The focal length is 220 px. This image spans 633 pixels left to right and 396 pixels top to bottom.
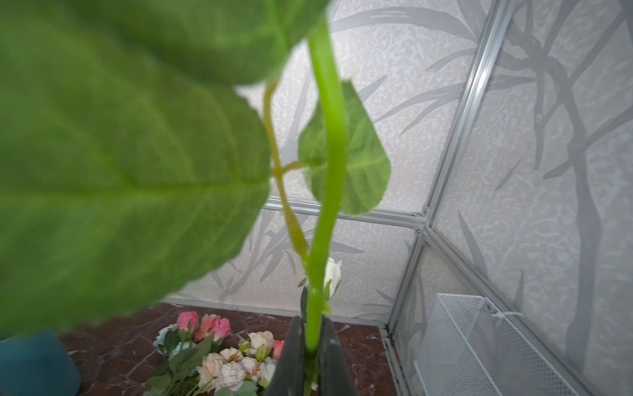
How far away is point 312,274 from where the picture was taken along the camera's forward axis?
8.1cm

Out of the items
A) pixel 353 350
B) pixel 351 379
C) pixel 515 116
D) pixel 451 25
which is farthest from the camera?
pixel 353 350

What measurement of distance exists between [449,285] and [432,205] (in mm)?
198

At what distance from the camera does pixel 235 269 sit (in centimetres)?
74.8

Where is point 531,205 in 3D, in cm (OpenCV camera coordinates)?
(38.4, 1.0, 38.2)

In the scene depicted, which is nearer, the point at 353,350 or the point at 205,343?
the point at 205,343

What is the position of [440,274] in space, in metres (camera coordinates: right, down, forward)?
(0.351, 0.186, 0.588)

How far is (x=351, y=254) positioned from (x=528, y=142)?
48.6cm

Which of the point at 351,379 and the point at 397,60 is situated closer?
the point at 351,379

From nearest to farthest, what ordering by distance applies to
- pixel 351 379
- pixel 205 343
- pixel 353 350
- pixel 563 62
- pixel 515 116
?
1. pixel 351 379
2. pixel 563 62
3. pixel 515 116
4. pixel 205 343
5. pixel 353 350

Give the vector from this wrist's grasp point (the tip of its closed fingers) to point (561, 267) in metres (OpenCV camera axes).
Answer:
(0.377, 0.044, 0.235)

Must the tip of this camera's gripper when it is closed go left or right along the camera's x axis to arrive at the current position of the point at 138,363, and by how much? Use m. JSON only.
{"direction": "left", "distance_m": 0.439}

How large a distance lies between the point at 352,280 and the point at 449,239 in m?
0.321

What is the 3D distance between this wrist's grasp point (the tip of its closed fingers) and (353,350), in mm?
712

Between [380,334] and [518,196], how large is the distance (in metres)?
0.557

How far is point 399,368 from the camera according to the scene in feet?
2.233

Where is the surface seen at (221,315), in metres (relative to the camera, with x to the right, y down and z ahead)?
(-0.283, 0.355, 0.728)

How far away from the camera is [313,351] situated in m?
0.080

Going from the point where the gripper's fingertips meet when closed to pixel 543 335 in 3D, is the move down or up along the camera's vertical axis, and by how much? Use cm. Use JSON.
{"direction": "down", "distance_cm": 14.3}

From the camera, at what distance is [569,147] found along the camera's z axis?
337 mm

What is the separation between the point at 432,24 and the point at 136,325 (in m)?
1.077

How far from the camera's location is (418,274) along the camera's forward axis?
0.688 m

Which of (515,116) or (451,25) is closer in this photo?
(515,116)

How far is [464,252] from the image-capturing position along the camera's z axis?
519 millimetres

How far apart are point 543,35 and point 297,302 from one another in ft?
2.796

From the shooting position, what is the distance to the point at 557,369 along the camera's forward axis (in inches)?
11.99

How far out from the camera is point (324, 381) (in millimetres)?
62
